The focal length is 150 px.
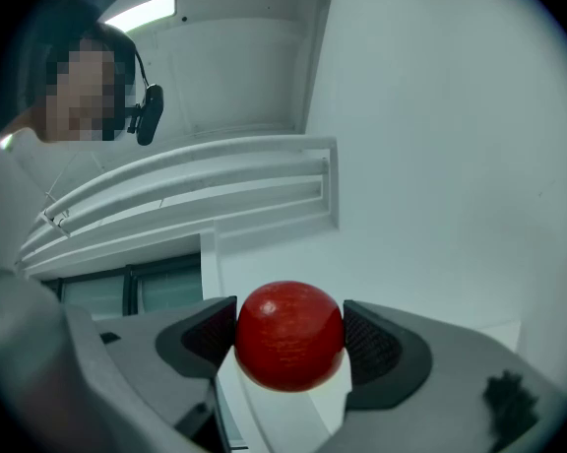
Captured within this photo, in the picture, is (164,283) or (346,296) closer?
(346,296)

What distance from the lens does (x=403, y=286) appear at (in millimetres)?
590

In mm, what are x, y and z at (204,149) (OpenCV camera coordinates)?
(-453, -436, 735)

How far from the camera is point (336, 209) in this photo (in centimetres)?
112.5

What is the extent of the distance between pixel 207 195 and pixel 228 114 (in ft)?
3.857

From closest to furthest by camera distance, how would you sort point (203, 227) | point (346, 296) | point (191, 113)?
point (346, 296) → point (203, 227) → point (191, 113)

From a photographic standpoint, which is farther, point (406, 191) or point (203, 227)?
point (203, 227)

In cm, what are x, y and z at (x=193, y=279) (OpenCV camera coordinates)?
(-78.8, 45.9, 115.6)

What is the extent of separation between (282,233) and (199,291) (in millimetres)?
857

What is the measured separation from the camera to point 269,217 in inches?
46.03

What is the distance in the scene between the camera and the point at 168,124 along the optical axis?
1.291m

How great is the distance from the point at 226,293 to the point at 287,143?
100.0cm

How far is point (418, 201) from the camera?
0.454 metres

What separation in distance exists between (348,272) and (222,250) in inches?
35.10

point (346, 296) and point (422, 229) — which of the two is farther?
point (346, 296)

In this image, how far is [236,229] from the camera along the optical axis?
108.1 centimetres

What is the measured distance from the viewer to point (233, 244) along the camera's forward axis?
1.016 metres

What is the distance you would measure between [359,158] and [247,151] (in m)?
0.654

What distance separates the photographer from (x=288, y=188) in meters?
1.215

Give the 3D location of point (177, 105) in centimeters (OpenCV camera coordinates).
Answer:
(-117.6, -131.4, 116.4)

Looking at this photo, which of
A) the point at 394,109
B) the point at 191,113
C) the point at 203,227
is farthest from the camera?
the point at 191,113

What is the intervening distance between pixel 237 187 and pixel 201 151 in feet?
1.349

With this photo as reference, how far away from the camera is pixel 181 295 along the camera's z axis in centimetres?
107.4
